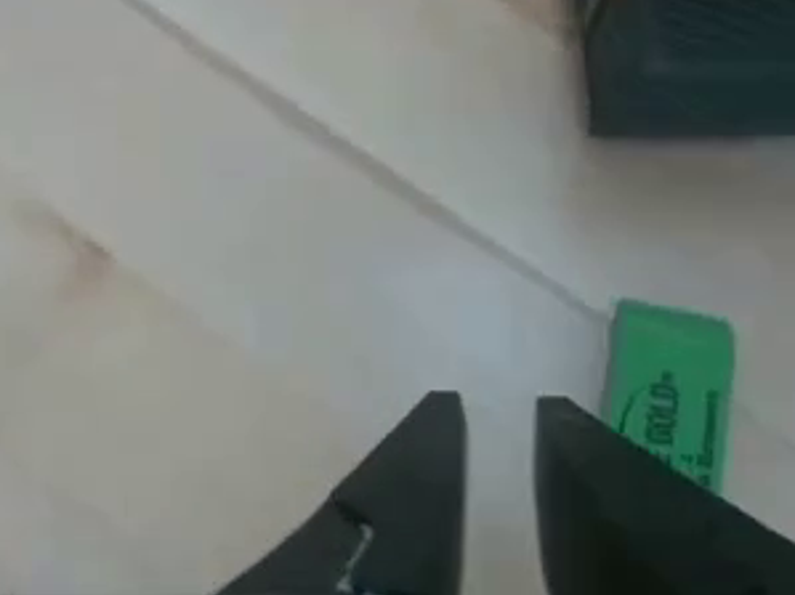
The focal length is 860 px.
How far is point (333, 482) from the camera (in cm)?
13.9
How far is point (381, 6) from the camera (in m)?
0.17
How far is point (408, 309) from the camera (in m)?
0.15
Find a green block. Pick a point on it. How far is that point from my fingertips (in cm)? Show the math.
Where the fingertips would meet: pixel (500, 424), depth ≈ 10.9 cm
Green block: pixel (671, 343), depth ≈ 14.2 cm
Ahead = object depth - fingertip depth = 14.2 - 10.9 = 3.3 cm
Right of the fingertips ≈ 3.1 cm
Down from the fingertips ≈ -0.8 cm
Total distance = √(ahead² + right² + down²) = √(3.3² + 3.1² + (-0.8)²) = 4.6 cm
